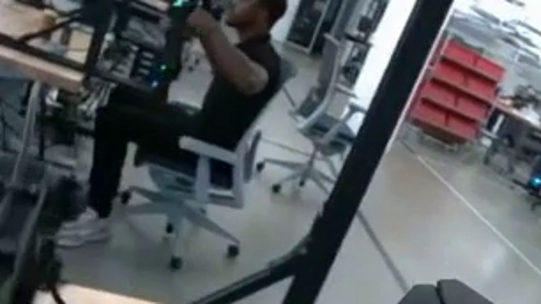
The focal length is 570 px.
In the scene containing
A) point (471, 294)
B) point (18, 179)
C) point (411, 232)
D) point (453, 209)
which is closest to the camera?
point (471, 294)

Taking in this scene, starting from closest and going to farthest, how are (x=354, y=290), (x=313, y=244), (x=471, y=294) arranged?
(x=471, y=294)
(x=313, y=244)
(x=354, y=290)

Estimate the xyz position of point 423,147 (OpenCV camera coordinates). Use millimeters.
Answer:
(1416, -46, 5194)

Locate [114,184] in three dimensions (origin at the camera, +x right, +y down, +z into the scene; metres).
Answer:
(-0.660, 0.151, 2.669)

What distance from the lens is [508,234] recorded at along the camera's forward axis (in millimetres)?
4622

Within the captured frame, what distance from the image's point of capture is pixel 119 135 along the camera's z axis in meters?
2.57

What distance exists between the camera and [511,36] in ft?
15.59

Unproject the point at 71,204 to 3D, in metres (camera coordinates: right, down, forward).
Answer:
(-0.162, 0.046, 0.518)

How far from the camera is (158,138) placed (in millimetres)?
2519

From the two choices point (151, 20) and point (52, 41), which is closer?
point (52, 41)

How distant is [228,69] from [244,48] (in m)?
0.11

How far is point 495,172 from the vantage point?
4962 mm

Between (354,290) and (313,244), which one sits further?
(354,290)

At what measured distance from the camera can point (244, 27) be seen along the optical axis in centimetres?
240.1

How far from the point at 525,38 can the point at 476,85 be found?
0.59m

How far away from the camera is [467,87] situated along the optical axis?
5020 millimetres

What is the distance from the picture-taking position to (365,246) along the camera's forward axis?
3530 millimetres

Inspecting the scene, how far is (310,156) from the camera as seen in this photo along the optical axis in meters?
4.35

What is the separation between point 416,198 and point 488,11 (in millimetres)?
1726

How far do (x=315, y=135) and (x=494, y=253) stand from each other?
1738 millimetres

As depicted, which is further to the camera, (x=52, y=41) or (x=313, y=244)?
(x=52, y=41)

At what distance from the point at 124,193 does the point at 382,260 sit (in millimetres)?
1523

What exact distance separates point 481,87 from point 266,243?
9.482 ft
